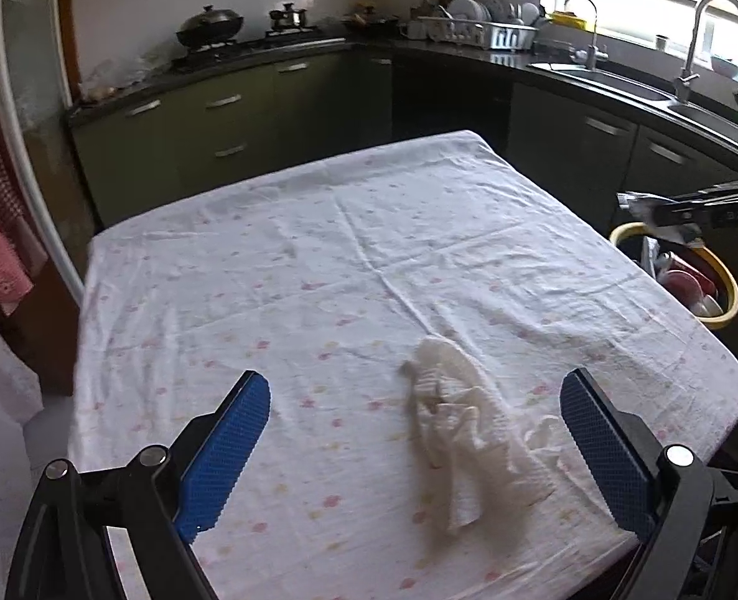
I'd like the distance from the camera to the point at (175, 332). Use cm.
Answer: Approximately 32.0 cm
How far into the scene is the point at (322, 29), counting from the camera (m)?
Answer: Approximately 1.606 m
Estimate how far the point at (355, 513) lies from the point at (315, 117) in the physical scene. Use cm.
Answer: Approximately 160.7 cm
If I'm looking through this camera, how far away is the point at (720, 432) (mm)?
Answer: Approximately 198 mm
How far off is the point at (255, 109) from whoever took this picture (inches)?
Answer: Approximately 53.7 in
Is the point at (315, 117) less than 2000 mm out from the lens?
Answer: Yep
